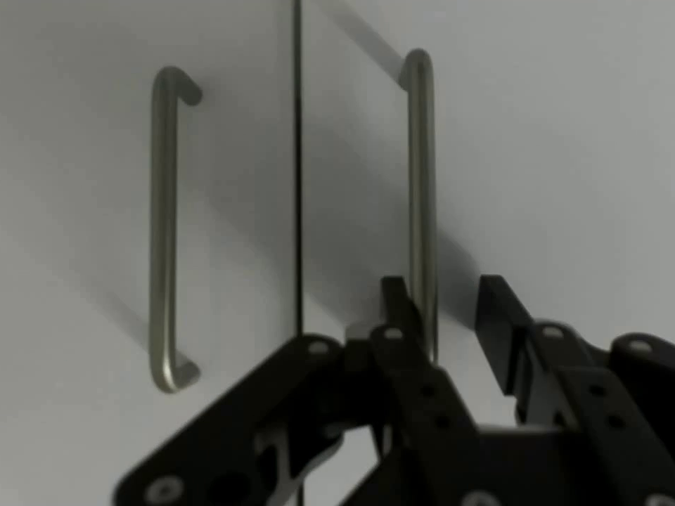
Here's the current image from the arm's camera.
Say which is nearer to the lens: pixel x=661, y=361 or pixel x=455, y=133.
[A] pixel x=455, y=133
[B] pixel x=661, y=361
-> B
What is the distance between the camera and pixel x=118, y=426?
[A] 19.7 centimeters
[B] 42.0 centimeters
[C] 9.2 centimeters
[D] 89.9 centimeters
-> A
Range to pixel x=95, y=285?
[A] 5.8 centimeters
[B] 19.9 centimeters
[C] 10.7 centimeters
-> B
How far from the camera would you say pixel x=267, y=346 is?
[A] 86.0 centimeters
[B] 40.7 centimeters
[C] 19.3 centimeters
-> C
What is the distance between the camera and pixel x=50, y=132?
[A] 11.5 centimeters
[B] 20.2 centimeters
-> B
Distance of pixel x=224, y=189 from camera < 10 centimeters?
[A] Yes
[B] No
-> B
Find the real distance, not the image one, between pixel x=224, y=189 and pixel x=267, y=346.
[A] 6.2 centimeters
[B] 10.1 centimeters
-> A
